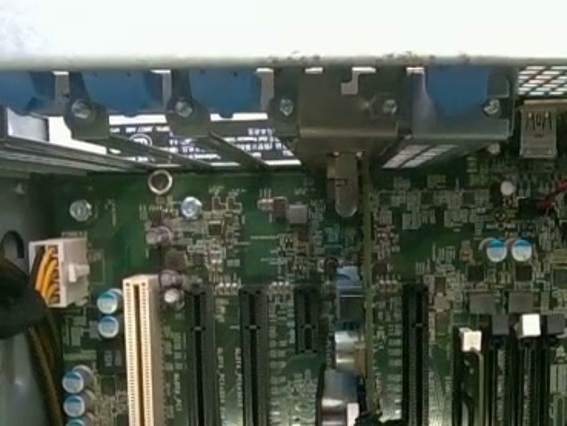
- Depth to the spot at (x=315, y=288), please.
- 22.7cm
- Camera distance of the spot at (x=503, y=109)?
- 11.9cm
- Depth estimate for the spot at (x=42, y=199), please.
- 24.0cm
